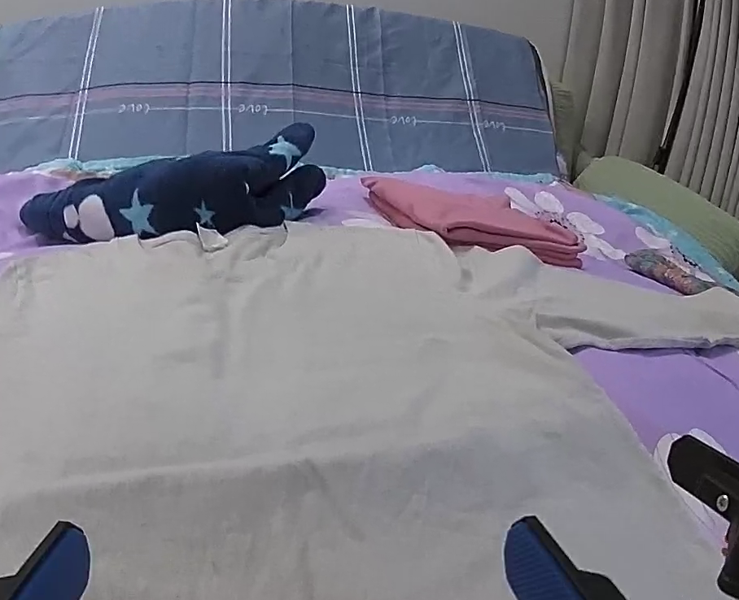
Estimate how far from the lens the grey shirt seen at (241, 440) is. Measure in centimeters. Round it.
24 cm
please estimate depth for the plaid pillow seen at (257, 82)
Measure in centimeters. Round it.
103 cm
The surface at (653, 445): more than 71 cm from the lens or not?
No
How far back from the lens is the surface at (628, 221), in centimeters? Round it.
90 cm
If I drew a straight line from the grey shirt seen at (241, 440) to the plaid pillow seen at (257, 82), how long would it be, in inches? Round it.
39 in
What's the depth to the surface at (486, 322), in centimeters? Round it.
39 cm
